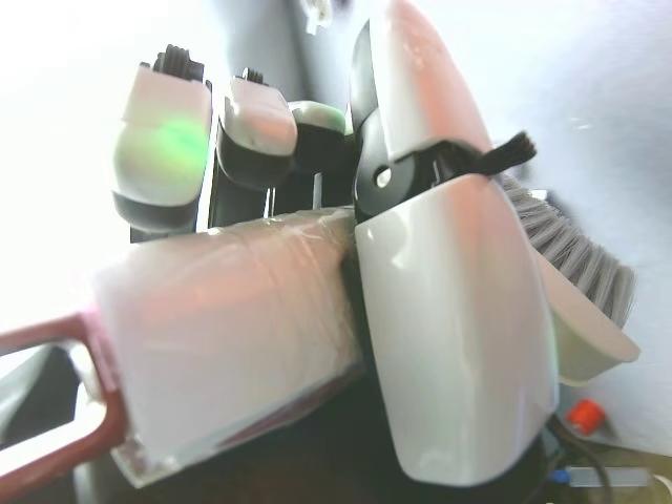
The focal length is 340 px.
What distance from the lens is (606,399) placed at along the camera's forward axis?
32.9 cm

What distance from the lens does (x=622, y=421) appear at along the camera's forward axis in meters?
0.33

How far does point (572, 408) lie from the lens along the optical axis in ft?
1.23

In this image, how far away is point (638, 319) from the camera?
0.24 m
